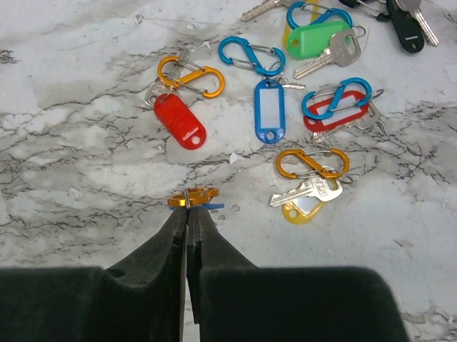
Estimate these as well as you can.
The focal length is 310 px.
Query: If the green tag near (307,41) and the red tag near (175,115) exchange spots in this image, where does the green tag near (307,41) sit relative to the red tag near (175,115), left or right?
Result: left
Query: To wedge a folded napkin into the gap between the red tag near (175,115) and the green tag near (307,41), which side of the red tag near (175,115) should it go against, from the camera's view: right or left?
Result: right
